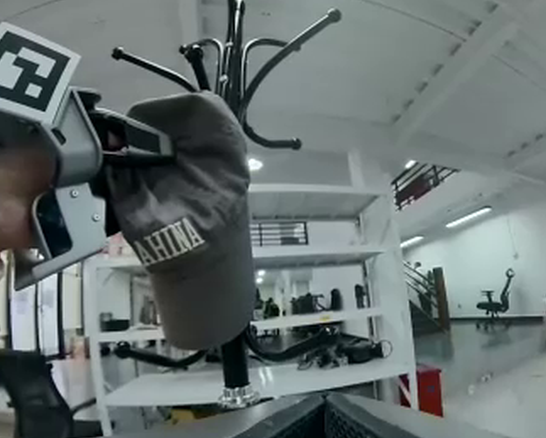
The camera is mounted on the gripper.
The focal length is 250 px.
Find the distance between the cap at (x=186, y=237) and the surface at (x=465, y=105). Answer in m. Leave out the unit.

2.84

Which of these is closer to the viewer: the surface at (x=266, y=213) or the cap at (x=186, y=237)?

cap at (x=186, y=237)

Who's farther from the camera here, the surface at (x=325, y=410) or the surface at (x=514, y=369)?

surface at (x=514, y=369)

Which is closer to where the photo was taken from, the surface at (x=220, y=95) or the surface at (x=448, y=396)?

surface at (x=220, y=95)

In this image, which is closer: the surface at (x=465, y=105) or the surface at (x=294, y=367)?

surface at (x=294, y=367)

